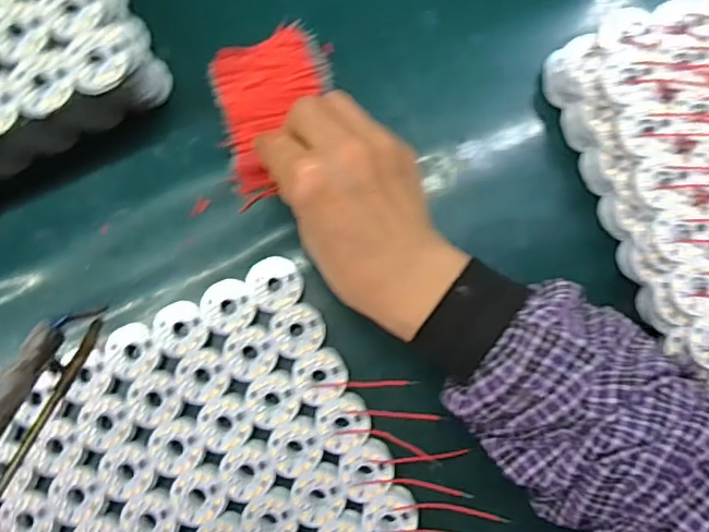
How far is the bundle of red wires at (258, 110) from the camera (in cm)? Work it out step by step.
Edges: (240, 46), (275, 194)
Physical span ≈ 9.3 cm
Span in the image = √((275 - 240)² + (194 - 46)²) = 152 px
Focal length ≈ 610 px
Depth = focal length · physical span / span in the image = 610 · 9.3 / 152 = 37.3 cm
